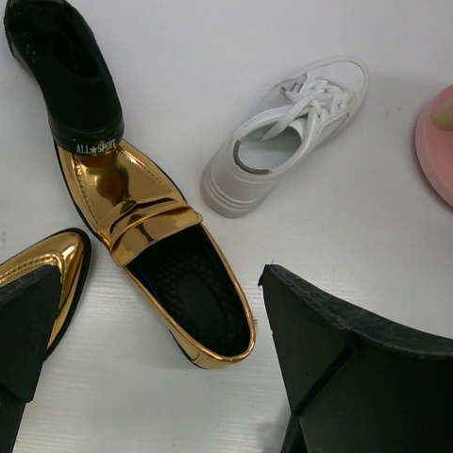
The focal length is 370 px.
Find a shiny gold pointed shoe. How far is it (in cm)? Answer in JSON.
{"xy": [64, 250], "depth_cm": 32.4}
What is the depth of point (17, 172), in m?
0.387
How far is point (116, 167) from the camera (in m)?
0.349
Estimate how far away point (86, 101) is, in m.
0.298
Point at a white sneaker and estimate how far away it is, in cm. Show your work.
Position in the image: (322, 94)
Endpoints: (265, 111), (305, 156)
Span in the image = √((305 − 265)² + (156 − 111)²) = 60 px
Physical span ≈ 5.9 cm
Distance from the camera = focal length × physical span / span in the image = 370 × 5.9 / 60 = 36.4 cm
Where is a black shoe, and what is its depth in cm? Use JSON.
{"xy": [52, 42], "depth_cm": 31.3}
